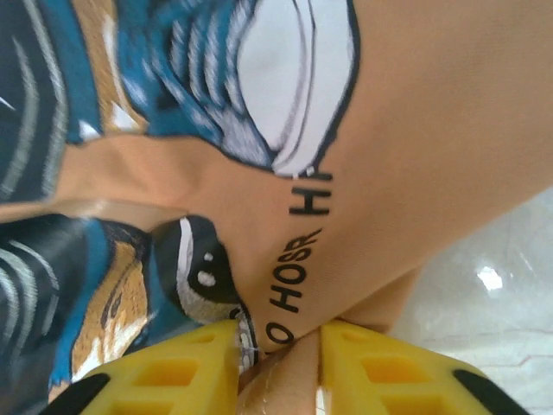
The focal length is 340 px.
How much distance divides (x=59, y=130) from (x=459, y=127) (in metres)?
0.093

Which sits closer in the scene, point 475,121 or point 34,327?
point 475,121

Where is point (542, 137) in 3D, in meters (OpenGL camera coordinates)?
(0.056, 0.015, -0.070)

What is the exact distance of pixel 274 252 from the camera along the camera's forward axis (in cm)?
8.5

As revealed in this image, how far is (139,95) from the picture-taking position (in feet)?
0.253

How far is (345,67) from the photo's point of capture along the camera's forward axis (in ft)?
0.228

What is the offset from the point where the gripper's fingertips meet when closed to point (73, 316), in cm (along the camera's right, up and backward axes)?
(-5.8, 0.4, -0.3)

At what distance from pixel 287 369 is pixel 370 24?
0.267 ft

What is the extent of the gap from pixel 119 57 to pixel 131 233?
0.142ft

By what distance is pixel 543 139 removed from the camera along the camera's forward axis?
0.070 metres

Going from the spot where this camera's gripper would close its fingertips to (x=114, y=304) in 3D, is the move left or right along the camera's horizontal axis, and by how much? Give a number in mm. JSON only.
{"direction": "left", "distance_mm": 46}

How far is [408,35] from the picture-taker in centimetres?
6.8

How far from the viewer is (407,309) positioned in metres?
0.090

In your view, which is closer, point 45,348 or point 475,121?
point 475,121

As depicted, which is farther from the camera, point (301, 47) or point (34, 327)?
point (34, 327)

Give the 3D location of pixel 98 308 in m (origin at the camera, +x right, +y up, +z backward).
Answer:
(-0.049, -0.028, -0.095)

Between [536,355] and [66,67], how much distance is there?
5.37 inches

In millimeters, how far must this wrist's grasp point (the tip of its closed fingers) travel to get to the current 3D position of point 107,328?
48

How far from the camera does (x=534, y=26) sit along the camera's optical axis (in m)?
0.064

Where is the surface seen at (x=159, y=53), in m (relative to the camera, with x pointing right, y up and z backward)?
(-0.025, 0.034, -0.073)

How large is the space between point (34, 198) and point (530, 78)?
11.7 cm

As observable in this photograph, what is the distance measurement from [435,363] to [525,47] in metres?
0.064

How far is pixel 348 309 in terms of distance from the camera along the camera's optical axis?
0.089 meters

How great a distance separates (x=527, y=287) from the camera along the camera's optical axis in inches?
3.23
